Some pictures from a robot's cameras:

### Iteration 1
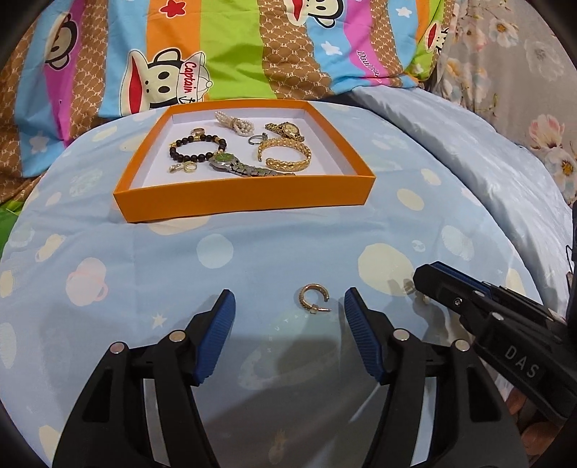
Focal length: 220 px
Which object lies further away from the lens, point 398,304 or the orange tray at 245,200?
orange tray at 245,200
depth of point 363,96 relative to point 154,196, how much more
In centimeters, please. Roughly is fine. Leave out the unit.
29
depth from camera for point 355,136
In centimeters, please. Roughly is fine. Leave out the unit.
30

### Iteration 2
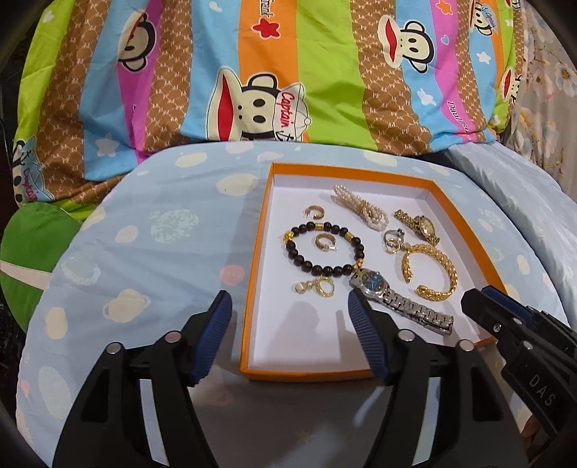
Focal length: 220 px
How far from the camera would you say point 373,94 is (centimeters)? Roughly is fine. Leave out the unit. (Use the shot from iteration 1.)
41
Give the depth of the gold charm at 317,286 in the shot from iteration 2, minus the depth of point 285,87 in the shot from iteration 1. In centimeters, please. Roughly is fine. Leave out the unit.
-28
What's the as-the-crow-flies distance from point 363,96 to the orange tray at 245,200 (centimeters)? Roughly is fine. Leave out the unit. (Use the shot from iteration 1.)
44
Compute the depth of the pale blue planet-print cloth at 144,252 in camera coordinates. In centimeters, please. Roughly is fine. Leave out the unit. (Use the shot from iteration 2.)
17
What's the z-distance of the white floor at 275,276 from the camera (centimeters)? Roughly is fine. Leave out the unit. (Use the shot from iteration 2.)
16
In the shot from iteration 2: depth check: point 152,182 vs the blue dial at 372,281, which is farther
point 152,182
